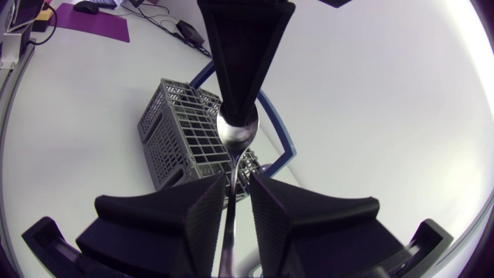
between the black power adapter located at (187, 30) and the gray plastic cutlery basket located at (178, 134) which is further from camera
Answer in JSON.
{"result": "black power adapter"}
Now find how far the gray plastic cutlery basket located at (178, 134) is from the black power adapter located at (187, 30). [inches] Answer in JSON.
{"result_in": 37.8}
